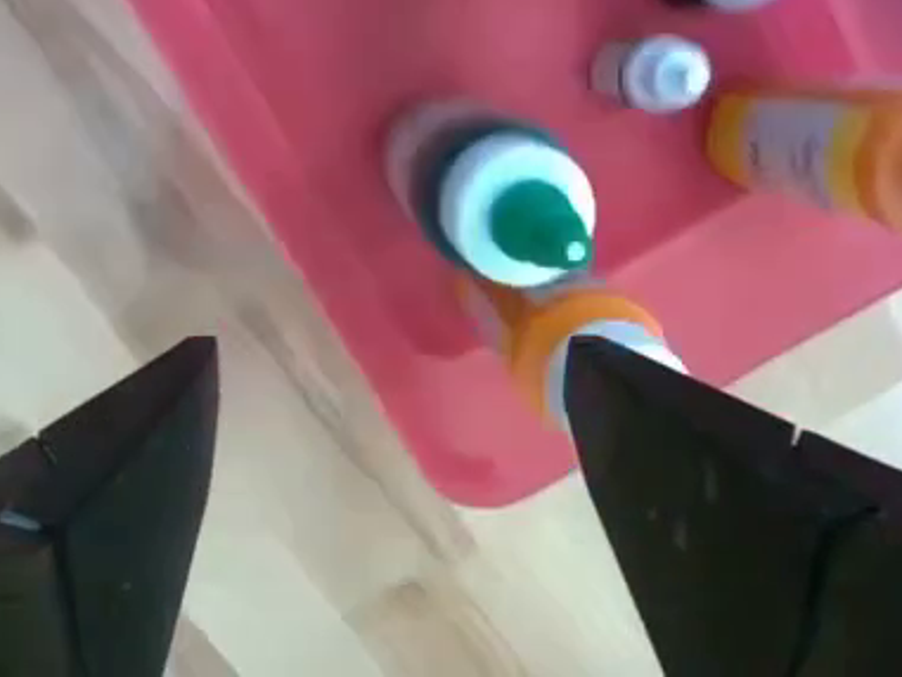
Splitting the photo down the middle, which half would be safe to throw away if the part of the tray at (297, 62) is needed, right or left?
right

Is a left pan the correct fix for the tray at (297, 62) being off-centre?
yes

